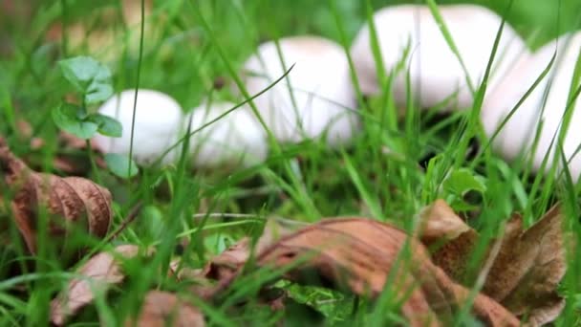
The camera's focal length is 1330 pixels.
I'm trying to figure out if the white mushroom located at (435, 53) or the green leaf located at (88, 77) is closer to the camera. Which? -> the green leaf
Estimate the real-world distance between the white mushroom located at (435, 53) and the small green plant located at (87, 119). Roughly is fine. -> approx. 0.17 m
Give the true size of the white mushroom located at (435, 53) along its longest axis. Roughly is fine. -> approx. 0.07 m
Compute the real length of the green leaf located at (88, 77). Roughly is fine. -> approx. 0.02 m
